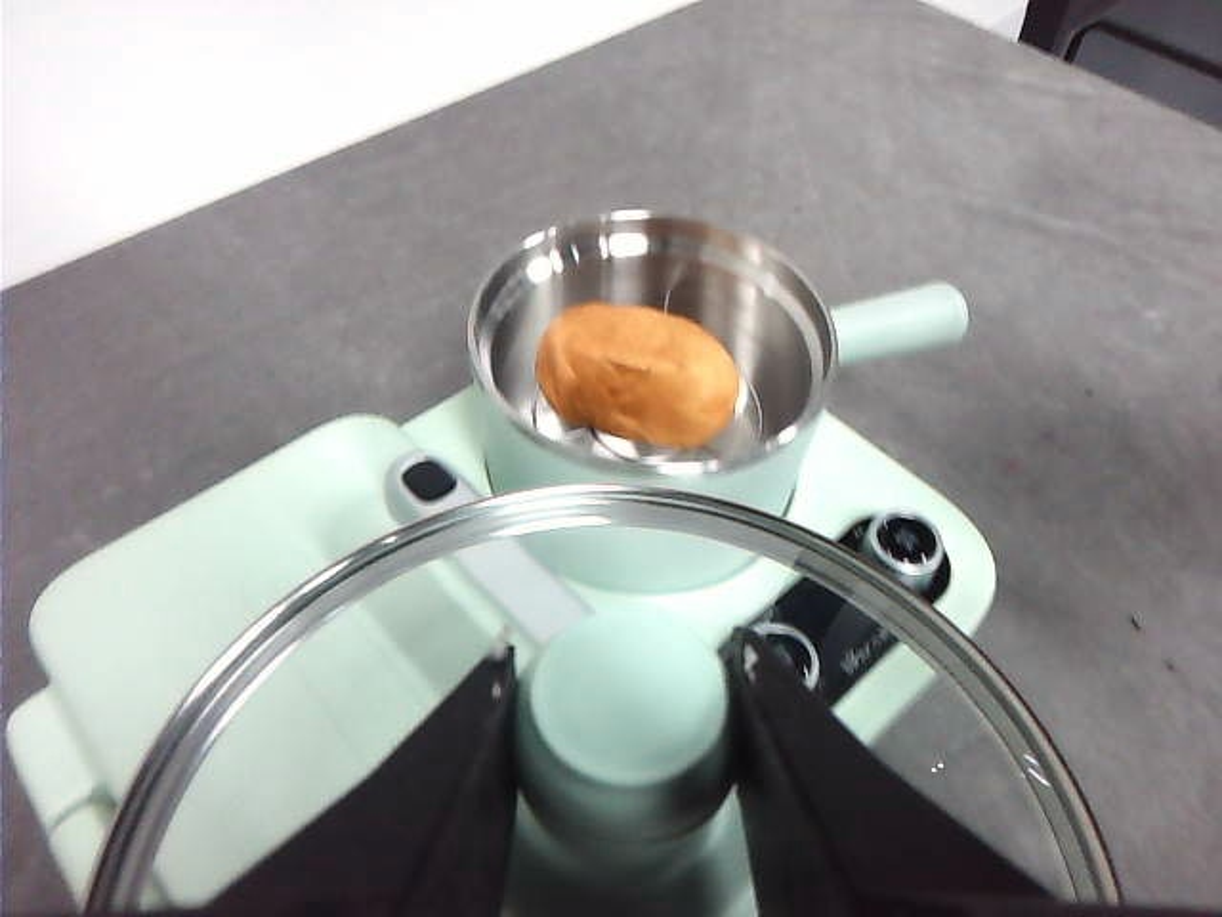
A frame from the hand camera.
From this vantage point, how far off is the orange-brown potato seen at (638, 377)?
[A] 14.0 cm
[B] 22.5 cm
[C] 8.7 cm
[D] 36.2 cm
D
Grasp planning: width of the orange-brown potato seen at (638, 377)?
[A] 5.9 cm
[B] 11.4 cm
A
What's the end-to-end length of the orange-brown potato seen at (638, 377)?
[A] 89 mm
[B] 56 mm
A
